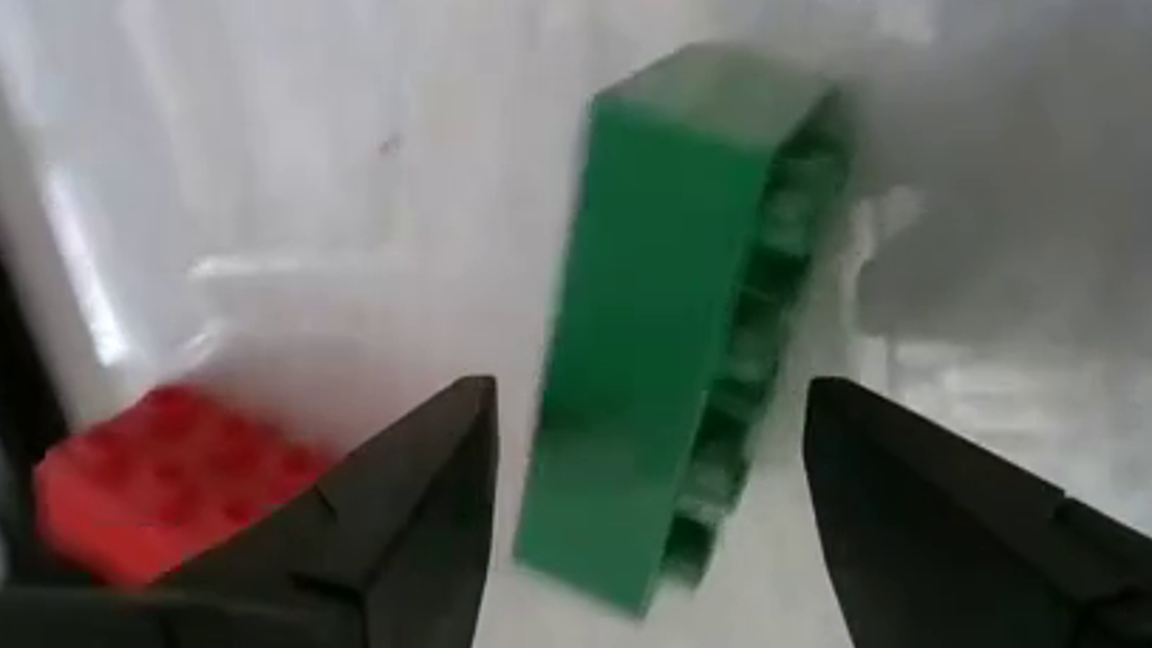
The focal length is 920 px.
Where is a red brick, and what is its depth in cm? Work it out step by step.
Position in the image: (162, 476)
Opposite edges: (49, 544), (268, 419)
Span in the image = sqrt((268 - 49)^2 + (544 - 419)^2) = 252 px
Real span: about 4.7 cm
Distance from the camera = focal length * real span / span in the image = 920 * 4.7 / 252 = 17.2 cm
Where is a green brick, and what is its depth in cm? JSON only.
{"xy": [672, 309], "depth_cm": 9.7}
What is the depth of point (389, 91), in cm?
14.3
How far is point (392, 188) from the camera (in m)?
0.150
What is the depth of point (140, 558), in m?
0.165
